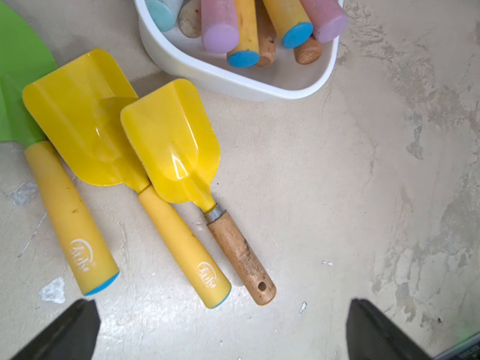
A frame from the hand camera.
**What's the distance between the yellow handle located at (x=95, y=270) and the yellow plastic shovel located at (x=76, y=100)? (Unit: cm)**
That's roughly 10.7 cm.

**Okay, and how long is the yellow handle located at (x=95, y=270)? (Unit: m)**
It's about 0.102 m long.

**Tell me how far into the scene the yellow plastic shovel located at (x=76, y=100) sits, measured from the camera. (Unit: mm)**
Looks like 191 mm.

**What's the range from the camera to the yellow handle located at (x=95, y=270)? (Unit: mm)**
176 mm from the camera.

